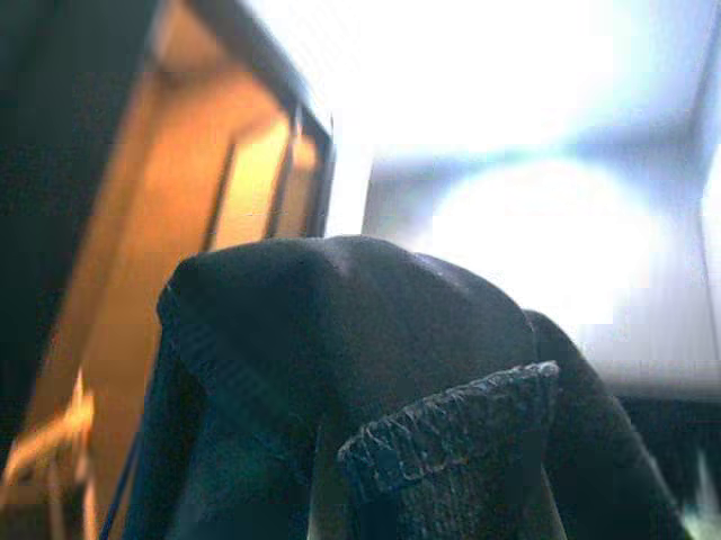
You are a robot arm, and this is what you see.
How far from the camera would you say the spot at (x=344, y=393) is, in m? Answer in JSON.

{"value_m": 0.077}

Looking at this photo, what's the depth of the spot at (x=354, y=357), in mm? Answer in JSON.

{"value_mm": 80}

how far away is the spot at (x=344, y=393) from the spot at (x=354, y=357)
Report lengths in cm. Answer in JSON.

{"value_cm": 0.6}

